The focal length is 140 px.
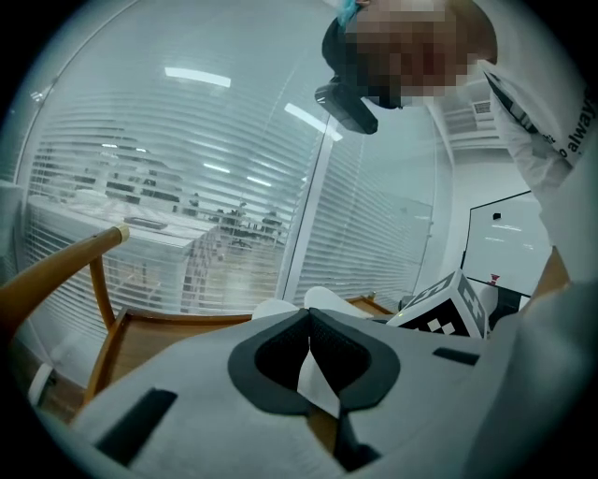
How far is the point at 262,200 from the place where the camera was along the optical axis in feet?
1.083

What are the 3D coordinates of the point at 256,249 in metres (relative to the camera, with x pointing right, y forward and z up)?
(-0.120, 0.342, -0.022)

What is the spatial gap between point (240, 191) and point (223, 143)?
12.2 cm

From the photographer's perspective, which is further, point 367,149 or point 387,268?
point 387,268

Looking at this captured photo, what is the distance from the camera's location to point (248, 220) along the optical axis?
0.322 metres

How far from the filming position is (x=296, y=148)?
34.5cm

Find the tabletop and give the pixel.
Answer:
(140, 340)

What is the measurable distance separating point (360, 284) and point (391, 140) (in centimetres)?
69.0

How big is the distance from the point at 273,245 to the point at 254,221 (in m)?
0.079

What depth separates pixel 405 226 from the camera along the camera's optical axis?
0.673 meters

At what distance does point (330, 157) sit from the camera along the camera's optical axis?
39.8 cm

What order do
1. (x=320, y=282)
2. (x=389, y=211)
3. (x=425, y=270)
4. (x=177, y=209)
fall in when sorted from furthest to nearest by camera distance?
(x=425, y=270) > (x=389, y=211) > (x=320, y=282) > (x=177, y=209)

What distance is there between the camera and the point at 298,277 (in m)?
0.392

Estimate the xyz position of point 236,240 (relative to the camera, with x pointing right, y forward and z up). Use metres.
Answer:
(-0.160, 0.316, -0.001)

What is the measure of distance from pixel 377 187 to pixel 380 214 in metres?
0.114

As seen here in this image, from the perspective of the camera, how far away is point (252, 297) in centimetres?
35.3

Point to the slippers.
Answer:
(322,300)

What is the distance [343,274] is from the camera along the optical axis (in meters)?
0.498

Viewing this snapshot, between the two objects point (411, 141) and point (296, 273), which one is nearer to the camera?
point (296, 273)
